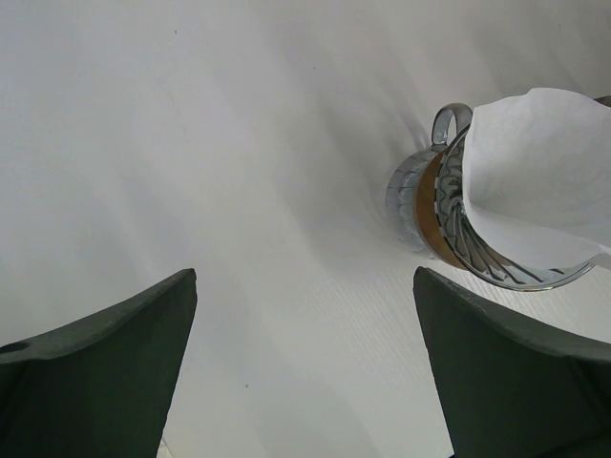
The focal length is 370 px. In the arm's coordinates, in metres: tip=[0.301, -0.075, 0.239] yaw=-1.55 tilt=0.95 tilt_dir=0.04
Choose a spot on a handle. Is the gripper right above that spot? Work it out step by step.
Handle: at (437, 137)
Where the gripper would land: (314, 264)
Offset right in the image: about 0.123 m
Offset up in the image: about 0.122 m
Image right, in the arm's axes = (cos(yaw), sin(yaw)) = (cos(-1.55), sin(-1.55)) = (0.021, -1.000)
Image up, in the arm's axes = (-sin(yaw), cos(yaw)) = (1.000, 0.021)
Move = offset right * image right + offset up * image up = 0.123 * (0.021, -1.000) + 0.122 * (1.000, 0.021) = (0.125, -0.120) m
Goal = tip + move = (0.301, -0.075) + (0.125, -0.120) = (0.426, -0.195) m
Distance to move = sqrt(0.125^2 + (-0.120)^2) = 0.173 m
Lined up (within 0.02 m)? 0.173 >= 0.02, so no
